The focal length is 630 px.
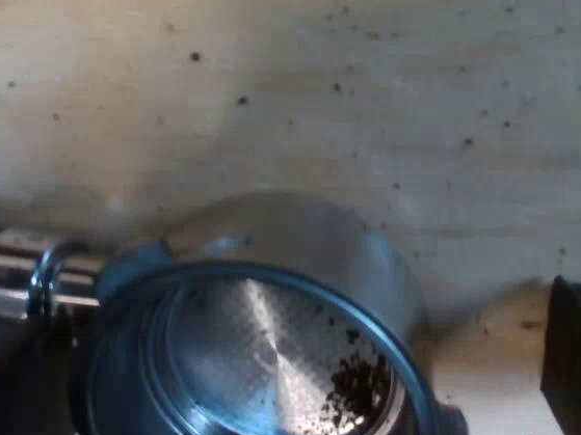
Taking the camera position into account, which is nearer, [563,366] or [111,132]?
[563,366]

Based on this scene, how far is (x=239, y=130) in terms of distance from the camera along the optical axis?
121mm

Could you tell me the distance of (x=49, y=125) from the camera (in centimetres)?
13.2

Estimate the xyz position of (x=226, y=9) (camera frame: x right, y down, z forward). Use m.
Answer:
(-0.011, -0.037, 0.113)

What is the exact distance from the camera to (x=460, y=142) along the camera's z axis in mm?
111

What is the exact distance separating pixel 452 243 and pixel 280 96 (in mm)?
42

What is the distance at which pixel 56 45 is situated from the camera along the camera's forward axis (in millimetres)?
124

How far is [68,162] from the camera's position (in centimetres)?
13.5

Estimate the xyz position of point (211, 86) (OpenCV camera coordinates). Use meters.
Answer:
(-0.015, -0.025, 0.119)

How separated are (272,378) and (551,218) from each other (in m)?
0.058

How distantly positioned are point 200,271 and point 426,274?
50mm

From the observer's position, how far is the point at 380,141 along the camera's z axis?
0.114m

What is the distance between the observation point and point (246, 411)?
0.118m

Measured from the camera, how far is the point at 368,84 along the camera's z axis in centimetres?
11.1

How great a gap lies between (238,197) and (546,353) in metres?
0.065

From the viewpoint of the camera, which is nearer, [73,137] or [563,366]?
[563,366]
